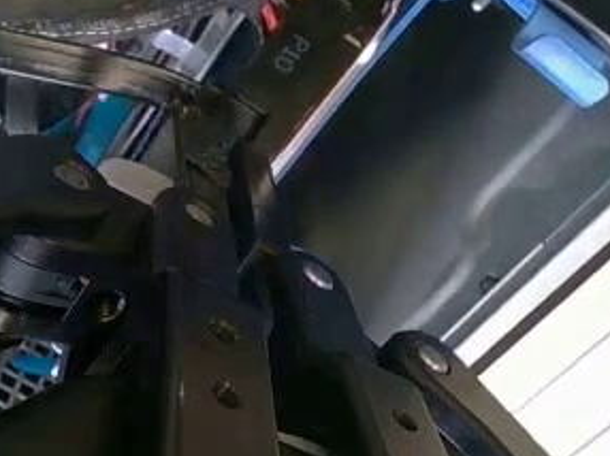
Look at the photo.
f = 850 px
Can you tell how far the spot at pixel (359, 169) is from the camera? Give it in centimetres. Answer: 24.8 centimetres
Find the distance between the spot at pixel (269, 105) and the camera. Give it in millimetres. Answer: 148 millimetres
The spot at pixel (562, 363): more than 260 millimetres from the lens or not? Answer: yes
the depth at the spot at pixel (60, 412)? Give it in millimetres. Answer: 80 millimetres
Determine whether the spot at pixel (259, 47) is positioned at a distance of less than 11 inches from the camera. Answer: yes
